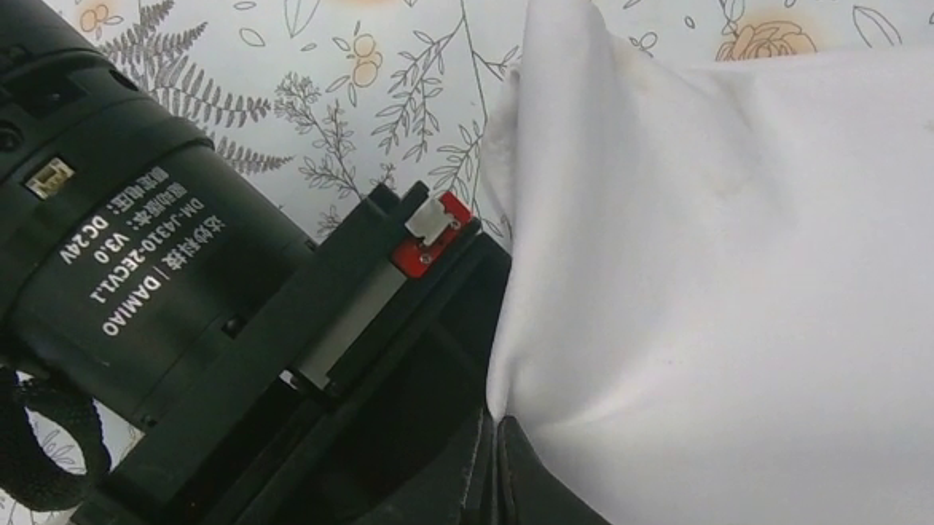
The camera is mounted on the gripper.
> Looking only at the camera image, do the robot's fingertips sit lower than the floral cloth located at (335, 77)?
Yes.
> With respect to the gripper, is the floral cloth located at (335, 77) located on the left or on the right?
The floral cloth lies to the gripper's left.
